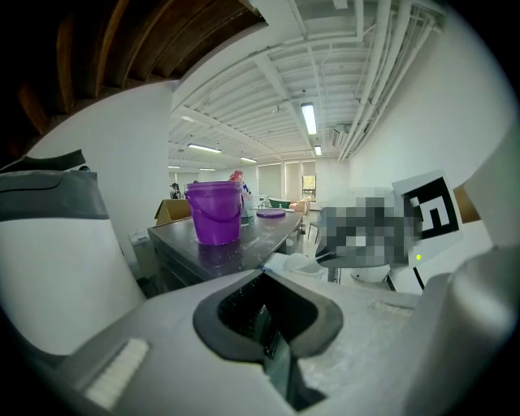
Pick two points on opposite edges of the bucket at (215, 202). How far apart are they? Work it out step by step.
Real size ≈ 13.0 cm
Edge pixels: (192, 213), (240, 213)
Size in the image = 240 − 192 = 48 px
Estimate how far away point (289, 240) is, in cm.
37.1
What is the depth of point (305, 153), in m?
4.03
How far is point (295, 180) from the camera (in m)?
4.31
